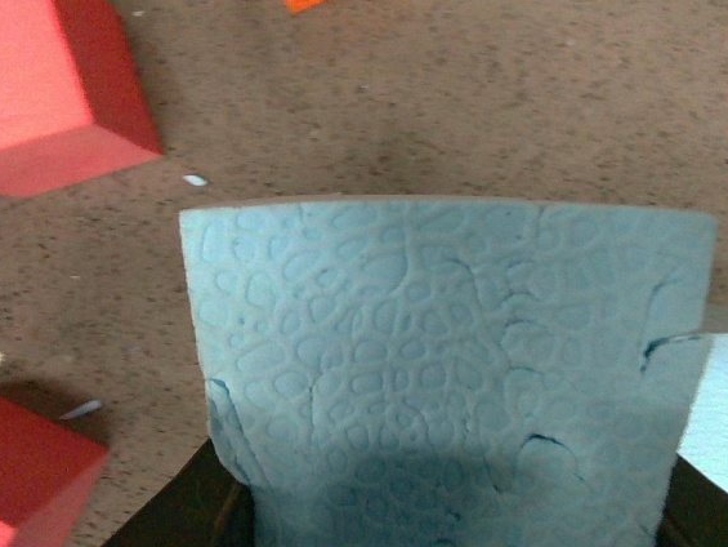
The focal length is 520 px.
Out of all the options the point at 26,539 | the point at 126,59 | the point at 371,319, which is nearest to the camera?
the point at 371,319

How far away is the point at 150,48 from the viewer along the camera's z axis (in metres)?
0.201

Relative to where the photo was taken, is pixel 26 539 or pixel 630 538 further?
pixel 26 539

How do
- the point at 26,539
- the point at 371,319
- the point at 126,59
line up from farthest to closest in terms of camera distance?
the point at 126,59, the point at 26,539, the point at 371,319

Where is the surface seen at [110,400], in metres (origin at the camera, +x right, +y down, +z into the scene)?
(-0.100, 0.050, 0.202)

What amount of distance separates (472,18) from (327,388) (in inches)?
7.70

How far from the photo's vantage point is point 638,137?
215mm

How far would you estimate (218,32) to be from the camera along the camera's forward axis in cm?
20.3

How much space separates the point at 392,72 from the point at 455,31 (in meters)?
0.031

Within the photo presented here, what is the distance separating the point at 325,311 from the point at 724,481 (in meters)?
0.175

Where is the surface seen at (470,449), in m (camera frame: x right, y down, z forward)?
(0.013, 0.021, 0.062)

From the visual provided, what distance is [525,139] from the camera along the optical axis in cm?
21.2

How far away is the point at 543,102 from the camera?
0.697ft

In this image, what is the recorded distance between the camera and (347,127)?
208mm

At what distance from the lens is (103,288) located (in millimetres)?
201

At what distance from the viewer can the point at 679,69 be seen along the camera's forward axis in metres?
0.215

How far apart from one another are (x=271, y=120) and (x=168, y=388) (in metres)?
0.114

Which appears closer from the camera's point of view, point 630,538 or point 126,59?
point 630,538

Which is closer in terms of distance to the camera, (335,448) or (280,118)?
(335,448)

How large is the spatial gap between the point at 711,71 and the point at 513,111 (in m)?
0.088

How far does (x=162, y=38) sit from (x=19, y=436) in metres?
0.158

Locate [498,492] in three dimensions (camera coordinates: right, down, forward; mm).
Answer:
(16, 27, 63)

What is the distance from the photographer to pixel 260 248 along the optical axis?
2.41 inches
